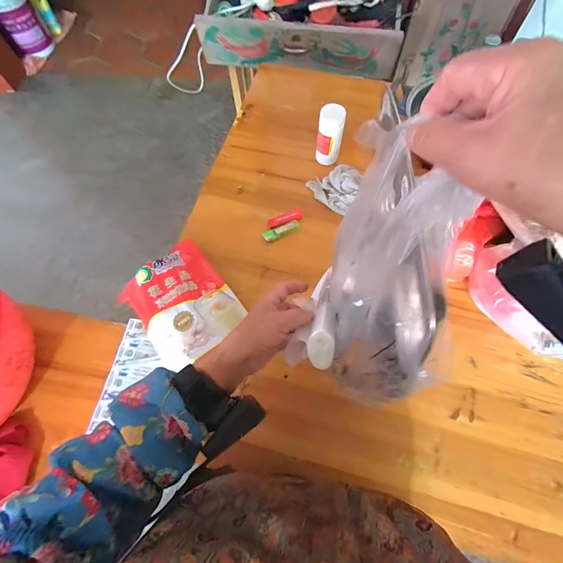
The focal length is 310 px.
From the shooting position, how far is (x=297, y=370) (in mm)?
541

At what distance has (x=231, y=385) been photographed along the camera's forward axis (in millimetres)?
332

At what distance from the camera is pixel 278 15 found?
0.893 m

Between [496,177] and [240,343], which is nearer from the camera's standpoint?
[496,177]

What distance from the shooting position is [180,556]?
17.6 centimetres

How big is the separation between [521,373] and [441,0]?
3.339 ft

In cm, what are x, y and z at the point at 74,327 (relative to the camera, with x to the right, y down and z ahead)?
(-37.2, 8.2, 56.2)

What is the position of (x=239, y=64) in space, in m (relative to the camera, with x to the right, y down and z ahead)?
(-0.130, -0.673, 0.971)

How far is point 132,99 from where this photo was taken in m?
1.952

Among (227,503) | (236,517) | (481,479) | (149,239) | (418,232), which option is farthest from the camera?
(149,239)

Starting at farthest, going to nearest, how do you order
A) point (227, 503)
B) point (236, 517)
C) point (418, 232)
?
point (227, 503) → point (236, 517) → point (418, 232)

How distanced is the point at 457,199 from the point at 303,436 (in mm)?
454

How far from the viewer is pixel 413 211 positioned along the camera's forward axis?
7.91 inches

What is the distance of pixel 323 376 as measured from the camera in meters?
0.538

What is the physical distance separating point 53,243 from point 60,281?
0.566ft

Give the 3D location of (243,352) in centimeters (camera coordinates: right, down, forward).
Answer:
(-4.0, 7.4, 32.7)

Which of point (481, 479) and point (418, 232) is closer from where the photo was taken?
point (418, 232)

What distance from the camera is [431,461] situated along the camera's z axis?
19.01 inches

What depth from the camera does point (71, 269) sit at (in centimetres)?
137.0

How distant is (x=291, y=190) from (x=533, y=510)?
0.687 metres

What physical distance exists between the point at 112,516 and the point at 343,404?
1.164 ft

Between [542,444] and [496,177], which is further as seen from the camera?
[542,444]

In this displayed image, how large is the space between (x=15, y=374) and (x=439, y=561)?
56.7 cm
